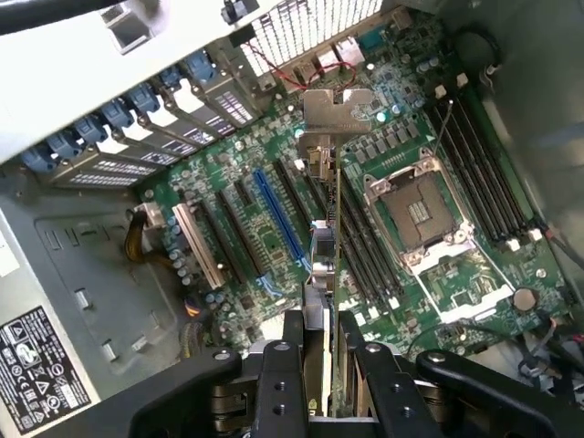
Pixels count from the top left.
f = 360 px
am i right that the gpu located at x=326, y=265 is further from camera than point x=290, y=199 No.
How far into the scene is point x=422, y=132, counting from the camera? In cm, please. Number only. 32.1
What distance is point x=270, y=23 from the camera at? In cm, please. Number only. 22.0
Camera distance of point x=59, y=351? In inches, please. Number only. 8.2
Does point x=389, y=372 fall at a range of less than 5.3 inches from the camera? Yes.
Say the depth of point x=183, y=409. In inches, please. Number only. 3.4
